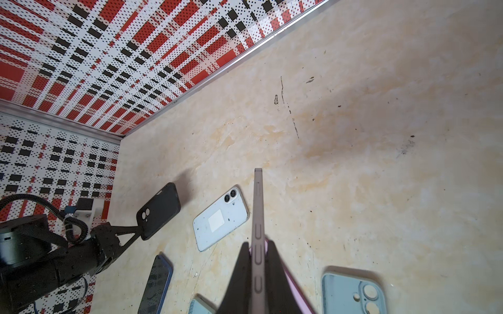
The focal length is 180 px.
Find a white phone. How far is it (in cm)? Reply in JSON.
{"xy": [226, 214], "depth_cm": 36.4}
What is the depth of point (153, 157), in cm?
58.6
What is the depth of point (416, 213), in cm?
21.8
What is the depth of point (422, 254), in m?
0.207
